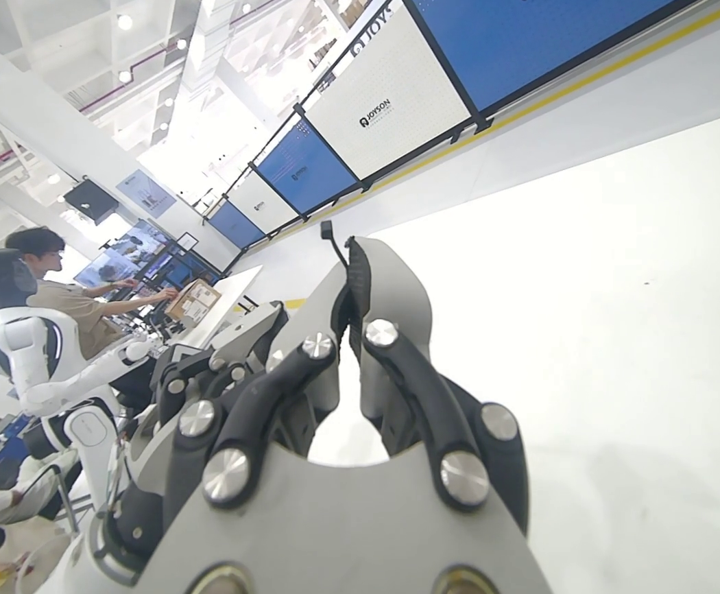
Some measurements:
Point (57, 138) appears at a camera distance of 4.091 m.
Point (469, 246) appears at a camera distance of 0.476 m.
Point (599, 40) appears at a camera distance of 1.588 m.
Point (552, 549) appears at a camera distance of 0.225 m.
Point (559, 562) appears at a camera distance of 0.219 m.
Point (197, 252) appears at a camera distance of 4.830 m.
